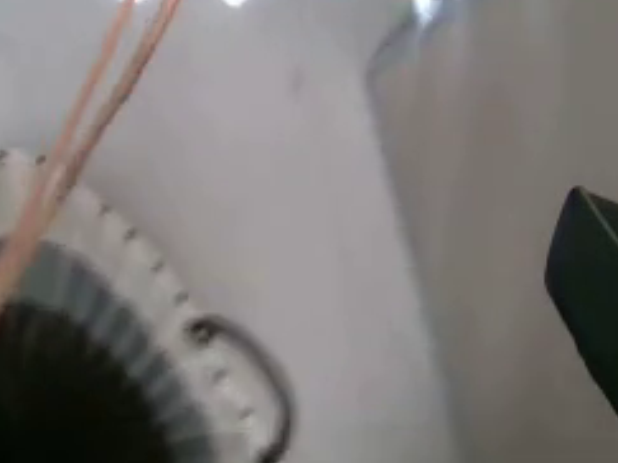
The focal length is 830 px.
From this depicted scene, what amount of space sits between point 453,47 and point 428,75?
65 mm

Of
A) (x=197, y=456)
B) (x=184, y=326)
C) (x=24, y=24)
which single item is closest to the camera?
(x=184, y=326)

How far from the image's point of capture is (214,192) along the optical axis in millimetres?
1275

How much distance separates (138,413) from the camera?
0.991 meters

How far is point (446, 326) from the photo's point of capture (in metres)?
1.353

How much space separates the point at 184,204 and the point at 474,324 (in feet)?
1.573

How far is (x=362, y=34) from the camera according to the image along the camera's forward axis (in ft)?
4.852

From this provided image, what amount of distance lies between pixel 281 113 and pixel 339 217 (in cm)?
19.7

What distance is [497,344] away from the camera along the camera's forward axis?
49.92 inches

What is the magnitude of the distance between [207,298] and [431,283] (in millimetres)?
378

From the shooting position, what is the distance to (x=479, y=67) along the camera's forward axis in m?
1.281

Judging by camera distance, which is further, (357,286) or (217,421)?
(357,286)

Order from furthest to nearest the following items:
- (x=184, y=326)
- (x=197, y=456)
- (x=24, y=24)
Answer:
(x=24, y=24)
(x=197, y=456)
(x=184, y=326)

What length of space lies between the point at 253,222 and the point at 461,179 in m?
0.327

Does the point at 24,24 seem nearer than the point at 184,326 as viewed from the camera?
No

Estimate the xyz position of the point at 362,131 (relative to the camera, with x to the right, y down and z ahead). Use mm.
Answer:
(85, -172, 1429)

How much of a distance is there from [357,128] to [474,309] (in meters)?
0.361

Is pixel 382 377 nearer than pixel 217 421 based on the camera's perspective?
No

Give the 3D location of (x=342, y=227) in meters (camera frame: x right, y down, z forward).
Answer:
(0.048, -0.007, 1.359)

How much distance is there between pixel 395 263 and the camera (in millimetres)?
1385

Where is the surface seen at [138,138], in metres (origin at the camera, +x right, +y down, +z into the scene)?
(-0.264, -0.144, 1.241)

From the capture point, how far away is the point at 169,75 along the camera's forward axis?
4.245 feet

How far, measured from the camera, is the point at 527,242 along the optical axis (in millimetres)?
1219
